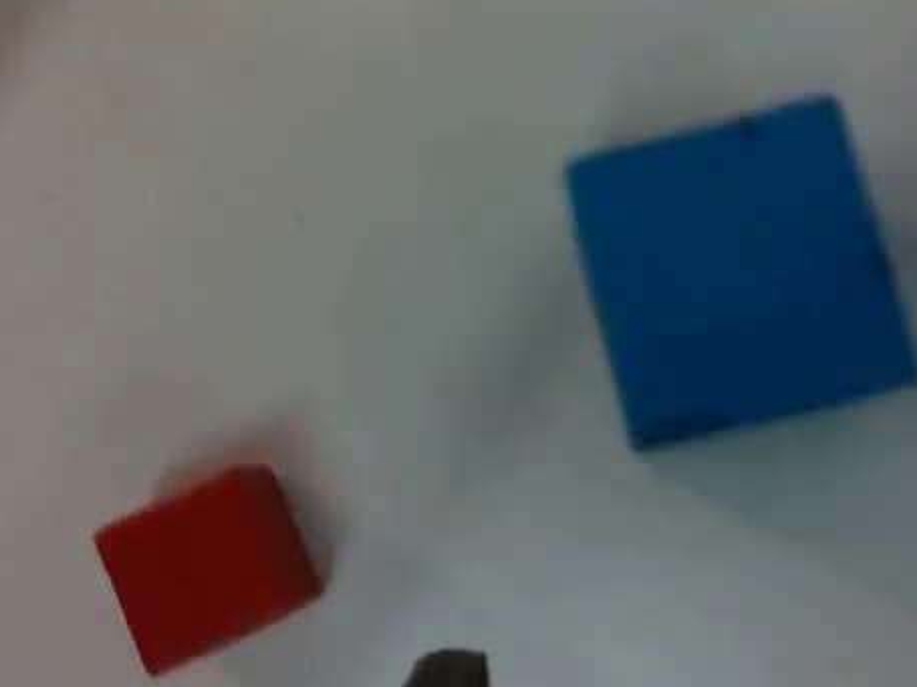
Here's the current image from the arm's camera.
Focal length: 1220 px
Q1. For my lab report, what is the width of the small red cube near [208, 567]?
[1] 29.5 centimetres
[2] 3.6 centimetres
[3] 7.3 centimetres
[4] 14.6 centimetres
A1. [2] 3.6 centimetres

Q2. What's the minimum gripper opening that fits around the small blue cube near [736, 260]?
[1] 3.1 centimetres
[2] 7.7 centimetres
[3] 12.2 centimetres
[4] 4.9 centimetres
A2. [4] 4.9 centimetres

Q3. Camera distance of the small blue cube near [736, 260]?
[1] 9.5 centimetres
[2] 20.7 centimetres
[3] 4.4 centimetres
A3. [2] 20.7 centimetres

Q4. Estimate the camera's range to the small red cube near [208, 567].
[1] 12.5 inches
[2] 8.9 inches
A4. [2] 8.9 inches

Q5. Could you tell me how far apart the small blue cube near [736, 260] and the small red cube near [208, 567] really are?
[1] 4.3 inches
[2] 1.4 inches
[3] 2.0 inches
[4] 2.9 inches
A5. [1] 4.3 inches

